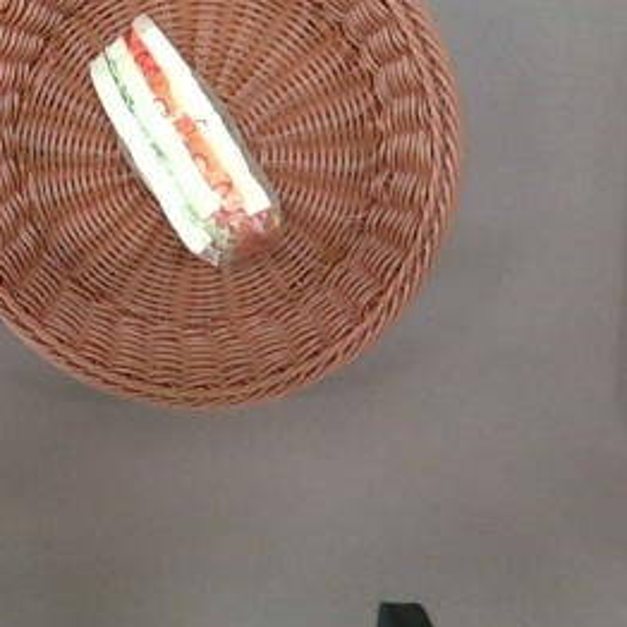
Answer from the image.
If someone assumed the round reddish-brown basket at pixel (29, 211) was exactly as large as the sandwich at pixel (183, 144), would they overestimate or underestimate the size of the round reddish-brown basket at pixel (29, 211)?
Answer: Underestimate
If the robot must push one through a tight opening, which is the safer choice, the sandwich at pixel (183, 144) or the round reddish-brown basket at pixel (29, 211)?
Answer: The sandwich
